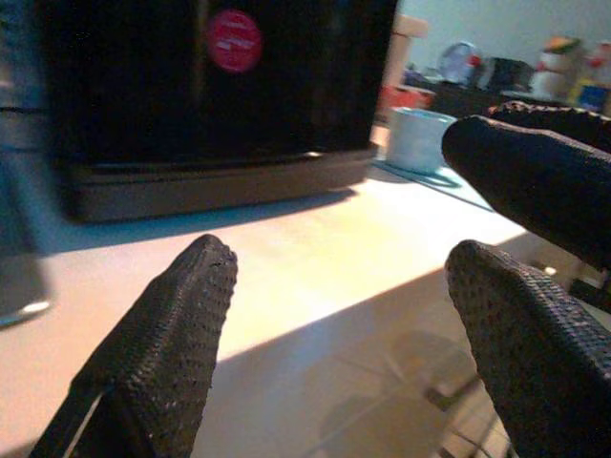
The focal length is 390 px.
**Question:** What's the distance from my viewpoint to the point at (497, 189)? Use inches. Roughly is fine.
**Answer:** 5 inches

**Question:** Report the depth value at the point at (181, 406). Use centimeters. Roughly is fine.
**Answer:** 7 centimeters

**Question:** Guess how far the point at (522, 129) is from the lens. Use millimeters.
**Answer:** 118 millimeters

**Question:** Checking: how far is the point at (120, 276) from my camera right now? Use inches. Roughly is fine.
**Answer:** 9 inches

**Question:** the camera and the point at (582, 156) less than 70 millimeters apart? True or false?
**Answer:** false

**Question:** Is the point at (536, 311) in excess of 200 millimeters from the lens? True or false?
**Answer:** false

